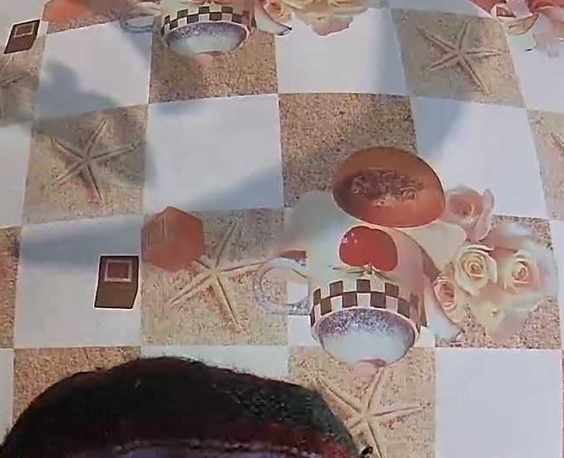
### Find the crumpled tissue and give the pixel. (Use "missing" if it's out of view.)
missing

### depth of the checkered counter seen at (x=217, y=161)
Answer in cm. (Use "missing" if it's out of view.)
25.5 centimetres

